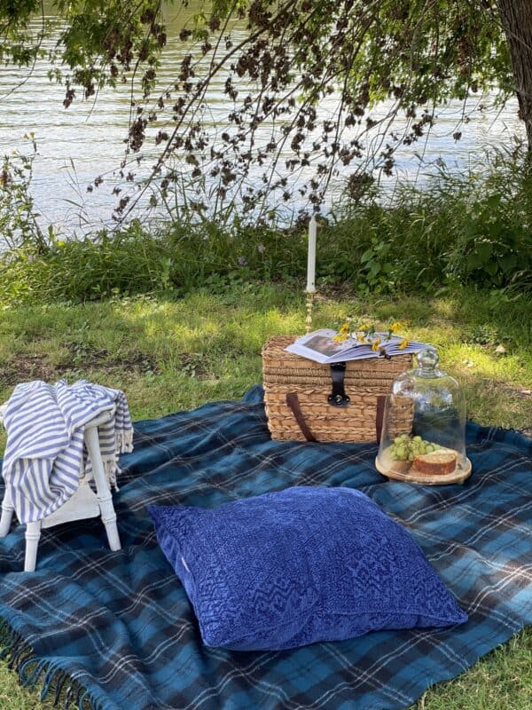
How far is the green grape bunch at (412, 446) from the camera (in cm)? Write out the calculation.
Edges: (392, 443), (439, 448)
Real span ≈ 20.0 cm
Apparent span = √((439 − 392)² + (448 − 443)²) = 47 px
Focal length ≈ 880 px
Depth = focal length × real span ÷ apparent span = 880 × 20.0 ÷ 47 = 374.5 cm
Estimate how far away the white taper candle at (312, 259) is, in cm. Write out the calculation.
Edges: (312, 215), (310, 294)
Real span ≈ 36.8 cm
Apparent span = √((312 − 310)² + (294 − 215)²) = 79 px
Depth = focal length × real span ÷ apparent span = 880 × 36.8 ÷ 79 = 409.9 cm
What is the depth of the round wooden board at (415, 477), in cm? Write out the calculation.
Edges: (376, 470), (471, 470)
Real span ≈ 39.4 cm
Apparent span = 471 − 376 = 95 px
Depth = focal length × real span ÷ apparent span = 880 × 39.4 ÷ 95 = 365.0 cm
